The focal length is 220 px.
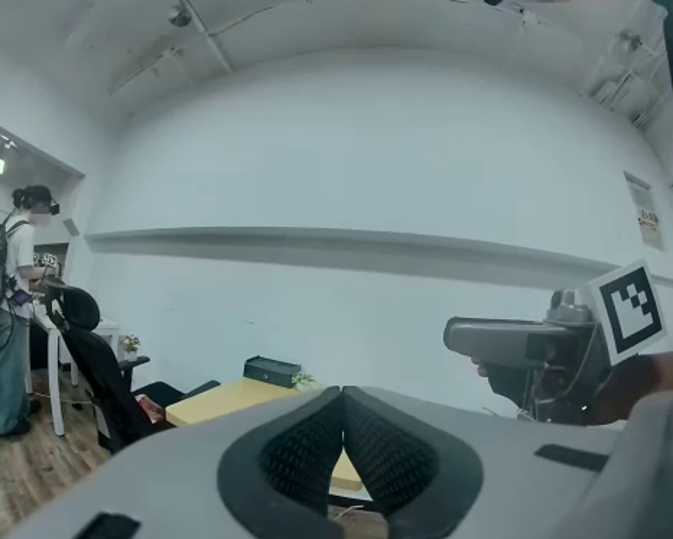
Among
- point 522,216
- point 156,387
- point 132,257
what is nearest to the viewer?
point 522,216

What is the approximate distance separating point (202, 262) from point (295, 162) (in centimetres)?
84.7

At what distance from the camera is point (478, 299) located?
3.268 feet

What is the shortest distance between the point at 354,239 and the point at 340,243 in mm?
90

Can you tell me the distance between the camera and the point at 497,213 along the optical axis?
90.4 cm

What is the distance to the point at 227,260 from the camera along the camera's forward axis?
4.113ft

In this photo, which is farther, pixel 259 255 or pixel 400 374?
pixel 259 255

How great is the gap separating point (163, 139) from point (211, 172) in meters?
0.904

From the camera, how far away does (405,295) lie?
1.057m

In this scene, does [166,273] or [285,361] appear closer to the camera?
[285,361]

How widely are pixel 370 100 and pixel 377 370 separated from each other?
5.072 feet

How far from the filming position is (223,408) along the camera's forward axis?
1.930 feet

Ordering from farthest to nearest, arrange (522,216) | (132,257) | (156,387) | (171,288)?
(132,257) → (171,288) → (156,387) → (522,216)

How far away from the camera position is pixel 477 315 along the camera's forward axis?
98.0 cm

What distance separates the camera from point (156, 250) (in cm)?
138.5

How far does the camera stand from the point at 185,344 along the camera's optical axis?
46.23 inches

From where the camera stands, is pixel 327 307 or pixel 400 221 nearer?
pixel 400 221

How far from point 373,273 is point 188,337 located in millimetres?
1198

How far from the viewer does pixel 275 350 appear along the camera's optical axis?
1.086m

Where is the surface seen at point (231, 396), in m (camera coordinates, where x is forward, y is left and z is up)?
(0.687, 0.391, -0.469)

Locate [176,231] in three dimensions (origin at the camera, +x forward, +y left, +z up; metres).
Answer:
(1.269, 1.066, 0.266)

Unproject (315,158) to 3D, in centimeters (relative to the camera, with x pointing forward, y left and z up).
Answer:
(111.7, 11.2, 60.4)

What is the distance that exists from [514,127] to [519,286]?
0.947 metres
